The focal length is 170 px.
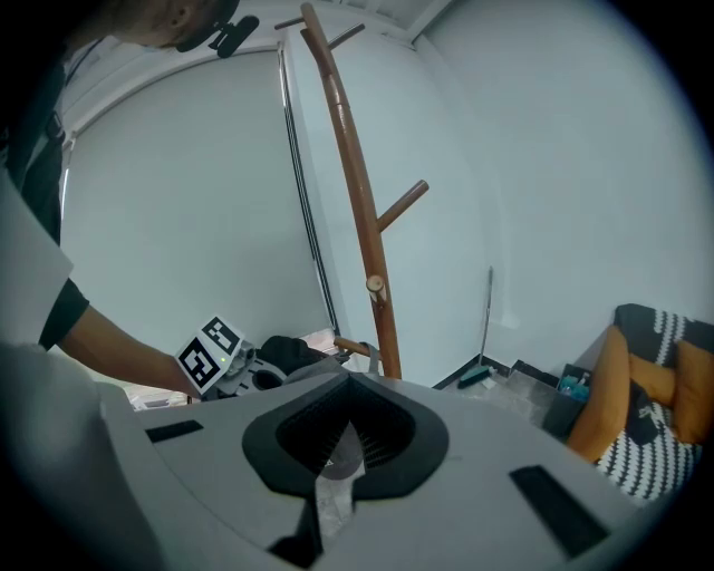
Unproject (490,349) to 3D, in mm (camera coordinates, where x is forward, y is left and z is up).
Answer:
(958, -931, -447)

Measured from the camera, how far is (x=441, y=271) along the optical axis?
79.3cm

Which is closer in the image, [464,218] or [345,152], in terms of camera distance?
[345,152]

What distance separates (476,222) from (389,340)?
3.283ft

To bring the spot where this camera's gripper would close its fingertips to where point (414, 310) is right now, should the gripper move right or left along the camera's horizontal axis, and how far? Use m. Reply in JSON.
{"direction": "right", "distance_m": 0.277}

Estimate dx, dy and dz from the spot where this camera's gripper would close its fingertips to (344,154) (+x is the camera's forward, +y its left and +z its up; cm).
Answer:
(9.8, 1.1, 24.1)

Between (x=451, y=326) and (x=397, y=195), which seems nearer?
(x=397, y=195)

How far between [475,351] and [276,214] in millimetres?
1511

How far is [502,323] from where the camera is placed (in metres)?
0.88

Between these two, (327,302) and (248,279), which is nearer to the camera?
(248,279)

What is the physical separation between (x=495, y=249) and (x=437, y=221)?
0.47 m

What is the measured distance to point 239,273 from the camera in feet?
2.25

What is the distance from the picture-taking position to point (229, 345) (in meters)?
0.19

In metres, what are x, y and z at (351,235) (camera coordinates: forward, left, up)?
(0.608, 0.019, 0.185)

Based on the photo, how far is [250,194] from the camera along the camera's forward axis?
25.37 inches

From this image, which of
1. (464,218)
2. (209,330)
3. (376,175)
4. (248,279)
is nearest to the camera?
(209,330)

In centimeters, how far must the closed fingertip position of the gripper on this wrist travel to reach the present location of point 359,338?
60.1

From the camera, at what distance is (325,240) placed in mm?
646

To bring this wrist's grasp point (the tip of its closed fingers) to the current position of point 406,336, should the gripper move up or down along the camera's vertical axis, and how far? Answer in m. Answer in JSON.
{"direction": "down", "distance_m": 0.190}

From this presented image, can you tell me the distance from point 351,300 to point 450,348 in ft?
2.36

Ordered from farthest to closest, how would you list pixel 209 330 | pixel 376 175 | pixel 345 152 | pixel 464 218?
pixel 464 218 > pixel 376 175 > pixel 345 152 > pixel 209 330

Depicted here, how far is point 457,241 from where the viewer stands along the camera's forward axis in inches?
31.79

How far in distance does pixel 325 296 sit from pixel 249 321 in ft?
1.31

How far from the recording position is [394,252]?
26.97 inches

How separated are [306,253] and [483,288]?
1083 millimetres

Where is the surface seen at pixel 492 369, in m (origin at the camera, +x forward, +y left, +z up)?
(0.903, -0.930, -0.577)

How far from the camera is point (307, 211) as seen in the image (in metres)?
0.74
